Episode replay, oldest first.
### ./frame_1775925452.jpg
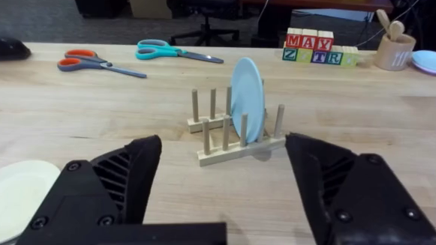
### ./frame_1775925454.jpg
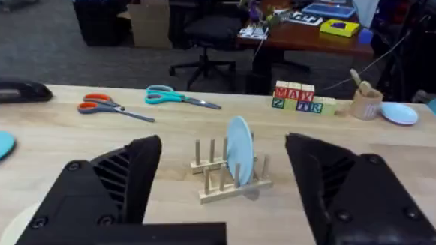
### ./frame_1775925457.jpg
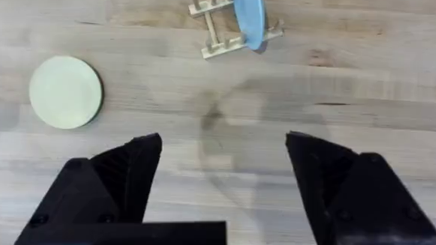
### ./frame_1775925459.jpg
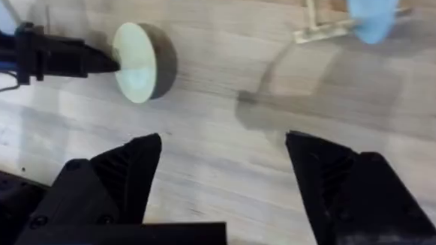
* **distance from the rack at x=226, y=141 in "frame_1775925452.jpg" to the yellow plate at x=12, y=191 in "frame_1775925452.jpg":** 27 centimeters
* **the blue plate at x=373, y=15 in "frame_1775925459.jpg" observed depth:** 26 centimeters
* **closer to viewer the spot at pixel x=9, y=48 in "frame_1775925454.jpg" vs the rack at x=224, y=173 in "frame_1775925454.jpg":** The rack at x=224, y=173 in "frame_1775925454.jpg"
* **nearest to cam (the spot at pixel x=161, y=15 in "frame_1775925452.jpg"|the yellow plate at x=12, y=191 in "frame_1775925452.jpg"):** The yellow plate at x=12, y=191 in "frame_1775925452.jpg"
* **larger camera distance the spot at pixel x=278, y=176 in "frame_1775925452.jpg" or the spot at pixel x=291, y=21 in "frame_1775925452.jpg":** The spot at pixel x=291, y=21 in "frame_1775925452.jpg"
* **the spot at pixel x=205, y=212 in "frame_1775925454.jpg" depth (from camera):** 44 centimeters
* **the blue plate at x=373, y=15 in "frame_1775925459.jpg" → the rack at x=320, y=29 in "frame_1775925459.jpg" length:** 7 centimeters
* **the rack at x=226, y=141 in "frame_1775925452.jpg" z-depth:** 36 centimeters
